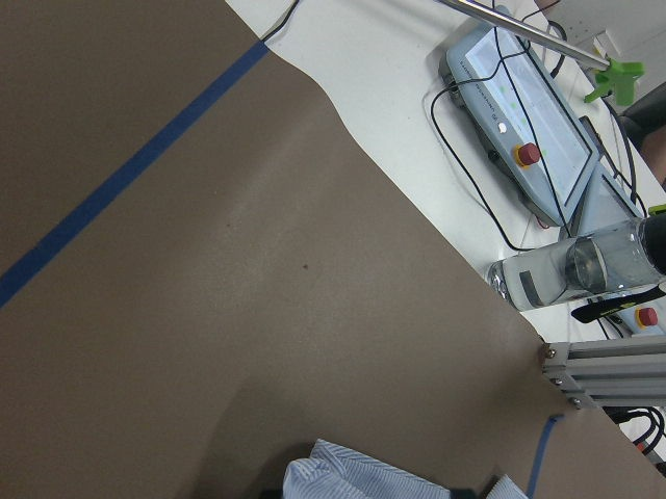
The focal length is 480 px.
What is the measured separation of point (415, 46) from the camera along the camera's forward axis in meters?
0.639

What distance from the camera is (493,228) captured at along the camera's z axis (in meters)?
0.644

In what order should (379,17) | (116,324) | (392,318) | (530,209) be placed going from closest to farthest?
(116,324)
(392,318)
(379,17)
(530,209)

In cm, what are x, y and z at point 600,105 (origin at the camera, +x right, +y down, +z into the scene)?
(52.9, -29.1, 95.6)

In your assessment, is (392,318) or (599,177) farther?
(599,177)

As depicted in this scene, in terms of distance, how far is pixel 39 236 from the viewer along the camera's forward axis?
9.41 inches

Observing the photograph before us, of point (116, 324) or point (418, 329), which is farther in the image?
point (418, 329)

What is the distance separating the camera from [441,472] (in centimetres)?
35.4

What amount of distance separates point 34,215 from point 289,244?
146 mm

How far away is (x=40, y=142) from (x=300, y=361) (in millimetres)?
191

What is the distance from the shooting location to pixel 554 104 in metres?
0.763

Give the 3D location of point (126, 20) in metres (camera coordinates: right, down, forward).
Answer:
(-0.126, -0.142, 0.294)

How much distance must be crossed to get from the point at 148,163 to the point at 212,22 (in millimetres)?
120

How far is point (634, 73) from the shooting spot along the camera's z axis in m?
0.815

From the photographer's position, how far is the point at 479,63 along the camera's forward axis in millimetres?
664

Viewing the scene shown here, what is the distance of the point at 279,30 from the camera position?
1.657 feet

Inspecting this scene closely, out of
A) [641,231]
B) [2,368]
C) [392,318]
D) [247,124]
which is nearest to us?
[2,368]

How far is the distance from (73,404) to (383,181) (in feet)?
0.863

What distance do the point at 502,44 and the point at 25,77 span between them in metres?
0.654

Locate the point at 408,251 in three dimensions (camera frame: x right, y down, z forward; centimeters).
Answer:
(6.0, -0.1, 38.8)

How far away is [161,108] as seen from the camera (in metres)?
0.294

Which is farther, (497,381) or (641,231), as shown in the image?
(641,231)

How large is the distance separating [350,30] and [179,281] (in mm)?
420
